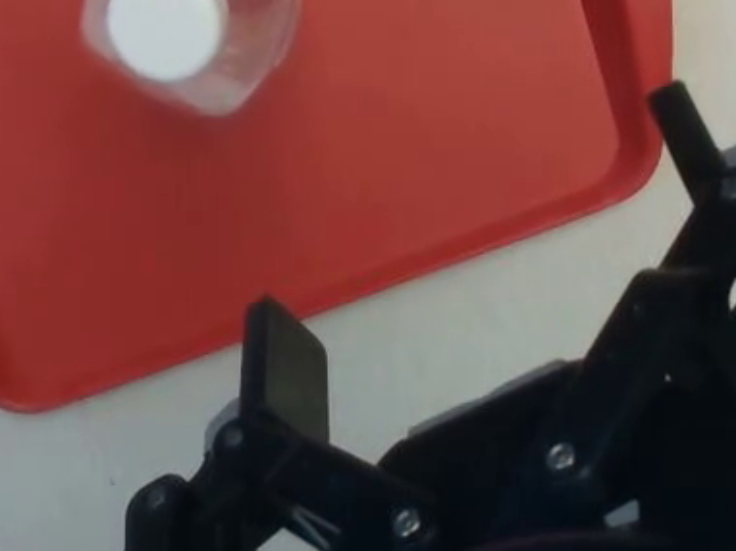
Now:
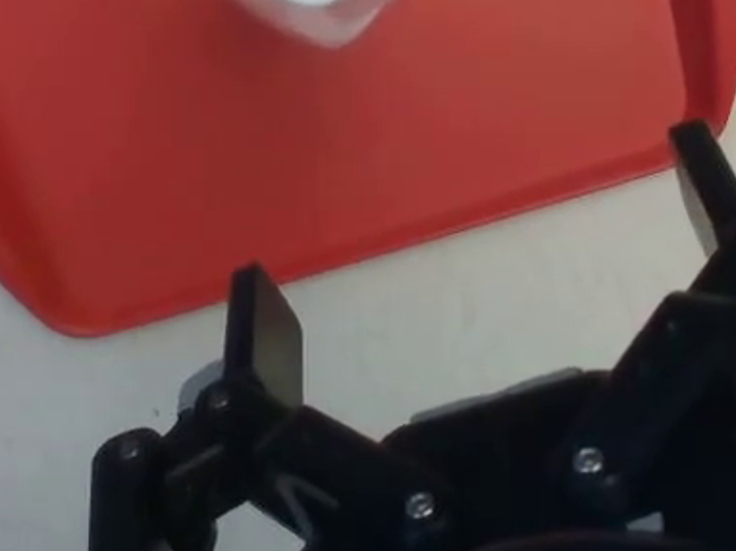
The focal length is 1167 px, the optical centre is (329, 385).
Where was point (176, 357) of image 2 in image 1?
[131, 425]
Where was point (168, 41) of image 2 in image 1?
[92, 112]
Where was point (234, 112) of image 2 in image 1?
[165, 177]
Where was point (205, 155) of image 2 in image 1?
[140, 222]
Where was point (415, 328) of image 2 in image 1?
[370, 379]
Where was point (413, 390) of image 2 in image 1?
[374, 442]
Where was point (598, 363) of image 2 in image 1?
hidden
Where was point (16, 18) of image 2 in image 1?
out of view
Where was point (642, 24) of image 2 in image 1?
[569, 57]
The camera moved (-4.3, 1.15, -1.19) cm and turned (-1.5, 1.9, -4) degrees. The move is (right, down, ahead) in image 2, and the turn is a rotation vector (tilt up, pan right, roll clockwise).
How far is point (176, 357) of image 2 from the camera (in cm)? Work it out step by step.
Match in image 1: (131, 425)
Lens distortion: small
Without the rotation = (131, 425) rotated by (1.5, -1.9, 4) degrees = (90, 379)
Disparity in x = 90 - 176 = -86 px
Pixels from centre = 90 - 329 = -239 px
Depth = (focal length * move right - pixels from centre * move ahead) / disparity = (1167 * (-4.3) - (-239) * (-1.19)) / (-86) = (-5018.1 - 284.41) / (-86) = -5302.51 / (-86) = 61.7 cm
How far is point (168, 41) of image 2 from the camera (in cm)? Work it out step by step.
Match in image 1: (92, 112)
Lens distortion: small
Without the rotation = (92, 112) rotated by (1.5, -1.9, 4) degrees = (71, 60)
Disparity in x = 71 - 168 = -97 px
Pixels from centre = 71 - 329 = -258 px
Depth = (focal length * move right - pixels from centre * move ahead) / disparity = (1167 * (-4.3) - (-258) * (-1.19)) / (-97) = (-5018.1 - 307.02) / (-97) = -5325.12 / (-97) = 54.9 cm
